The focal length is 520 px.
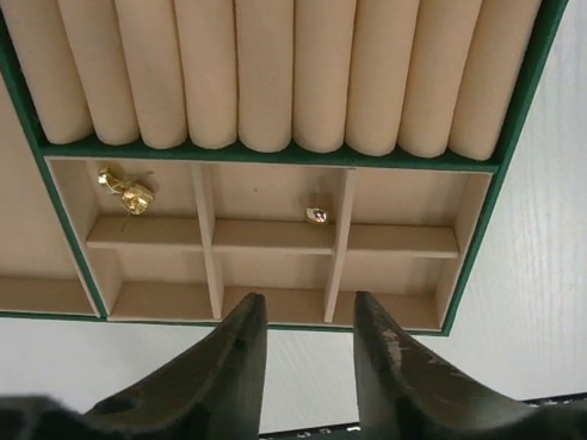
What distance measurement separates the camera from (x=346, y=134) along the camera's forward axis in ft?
0.529

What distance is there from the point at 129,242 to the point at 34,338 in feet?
0.389

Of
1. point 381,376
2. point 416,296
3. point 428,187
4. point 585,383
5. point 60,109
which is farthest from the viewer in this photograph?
point 585,383

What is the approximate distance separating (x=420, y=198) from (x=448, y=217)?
1.5 centimetres

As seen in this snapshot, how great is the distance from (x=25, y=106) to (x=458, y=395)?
14.5 cm

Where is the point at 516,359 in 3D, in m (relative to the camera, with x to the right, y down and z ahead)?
(0.118, 0.074, 0.265)

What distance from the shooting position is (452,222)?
0.197m

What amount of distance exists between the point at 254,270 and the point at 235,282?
0.037ft

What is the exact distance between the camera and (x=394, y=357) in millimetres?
92

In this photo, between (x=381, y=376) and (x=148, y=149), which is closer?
(x=381, y=376)

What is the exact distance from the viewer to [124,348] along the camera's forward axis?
27.6 cm

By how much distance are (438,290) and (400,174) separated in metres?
0.061

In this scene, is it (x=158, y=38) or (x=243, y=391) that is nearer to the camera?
(x=243, y=391)

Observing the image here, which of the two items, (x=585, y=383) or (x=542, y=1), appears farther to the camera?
(x=585, y=383)

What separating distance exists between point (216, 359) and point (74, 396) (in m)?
0.262

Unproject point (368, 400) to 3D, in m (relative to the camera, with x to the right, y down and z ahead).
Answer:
(0.014, 0.033, 0.094)

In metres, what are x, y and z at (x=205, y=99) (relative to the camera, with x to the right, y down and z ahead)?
(-0.026, -0.035, 0.153)

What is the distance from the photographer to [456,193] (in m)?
0.187

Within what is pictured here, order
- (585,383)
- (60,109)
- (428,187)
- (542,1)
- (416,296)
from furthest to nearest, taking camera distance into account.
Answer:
(585,383)
(416,296)
(428,187)
(60,109)
(542,1)

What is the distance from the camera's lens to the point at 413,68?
14.6 cm

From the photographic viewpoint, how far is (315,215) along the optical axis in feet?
0.641

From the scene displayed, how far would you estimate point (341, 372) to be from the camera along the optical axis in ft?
0.918

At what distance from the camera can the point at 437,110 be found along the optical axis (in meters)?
0.151
